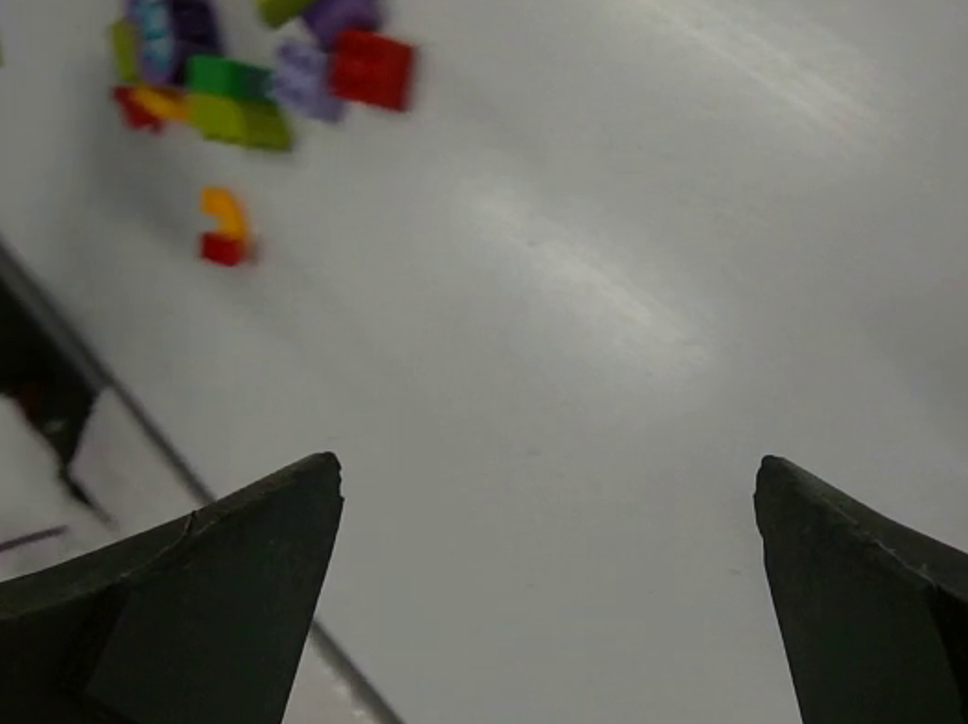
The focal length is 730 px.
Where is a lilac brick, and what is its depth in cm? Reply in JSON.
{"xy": [301, 70], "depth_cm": 35.8}
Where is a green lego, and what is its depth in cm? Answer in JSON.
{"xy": [222, 118], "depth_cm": 37.7}
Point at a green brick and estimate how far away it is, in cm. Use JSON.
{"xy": [214, 76], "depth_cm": 37.4}
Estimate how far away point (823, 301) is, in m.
0.269
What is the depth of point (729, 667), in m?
0.310
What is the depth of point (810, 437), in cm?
27.9
